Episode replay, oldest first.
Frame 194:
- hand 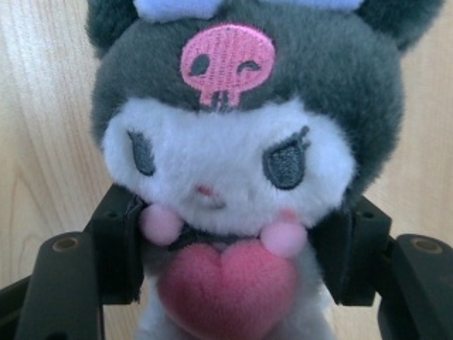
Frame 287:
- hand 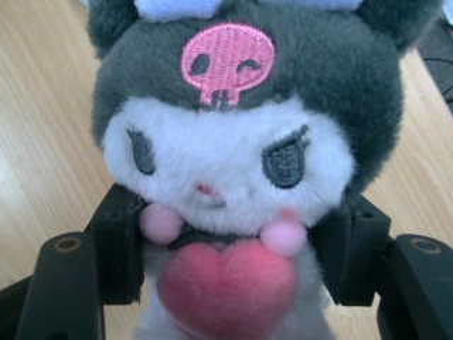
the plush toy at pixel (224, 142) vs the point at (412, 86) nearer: the plush toy at pixel (224, 142)
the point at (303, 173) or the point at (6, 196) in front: the point at (303, 173)
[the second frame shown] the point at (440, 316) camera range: 2.0 inches
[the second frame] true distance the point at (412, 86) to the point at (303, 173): 14.0 inches
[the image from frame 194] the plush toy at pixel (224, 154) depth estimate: 2.6 inches
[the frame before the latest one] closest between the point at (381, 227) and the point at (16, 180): the point at (381, 227)
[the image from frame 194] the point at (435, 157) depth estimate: 5.5 inches
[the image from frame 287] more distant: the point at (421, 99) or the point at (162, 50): the point at (421, 99)
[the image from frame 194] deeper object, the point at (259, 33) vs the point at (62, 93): the point at (62, 93)
